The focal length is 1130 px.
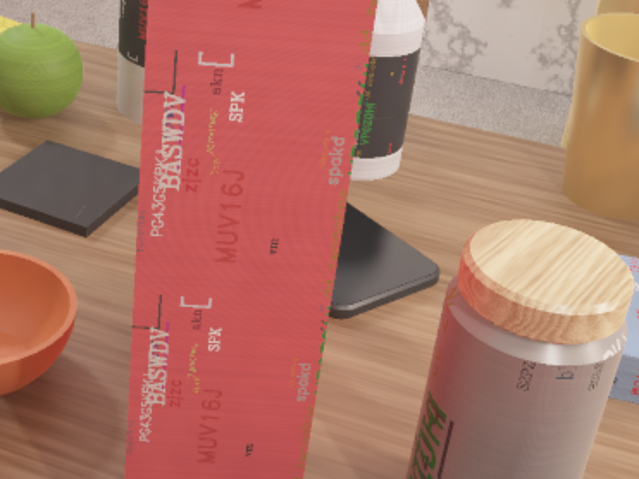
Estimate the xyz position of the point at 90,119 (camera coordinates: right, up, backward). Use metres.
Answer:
(-0.146, 0.077, -0.710)

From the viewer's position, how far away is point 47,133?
2.254ft

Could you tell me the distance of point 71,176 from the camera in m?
0.63

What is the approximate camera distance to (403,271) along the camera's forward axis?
0.59m

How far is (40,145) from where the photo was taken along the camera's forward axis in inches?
25.94

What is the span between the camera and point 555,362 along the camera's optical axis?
370 mm

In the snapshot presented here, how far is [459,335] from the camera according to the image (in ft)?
1.26

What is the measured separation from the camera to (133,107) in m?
0.71

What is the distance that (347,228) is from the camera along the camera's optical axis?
618 mm
